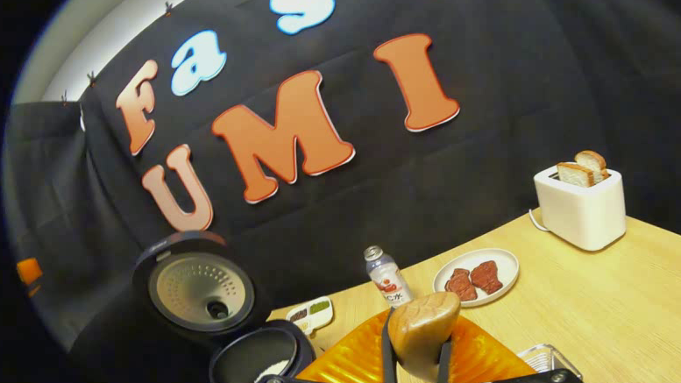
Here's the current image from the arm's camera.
[INFO] distance from camera to the white toaster at (580, 207): 0.373m
[INFO] the wooden spoon at (422, 326) z distance from camera: 0.097m
[INFO] the small divided dish at (310, 312) depth from viewpoint: 0.749m
[INFO] measured depth of the small bottle at (385, 275): 0.537m
[INFO] the small bottle at (385, 275) to the metal-rimmed container at (545, 358) straight line: 0.354m
[INFO] Euclidean the wooden spoon at (422, 326)–the open cooker pot at (253, 372): 0.515m
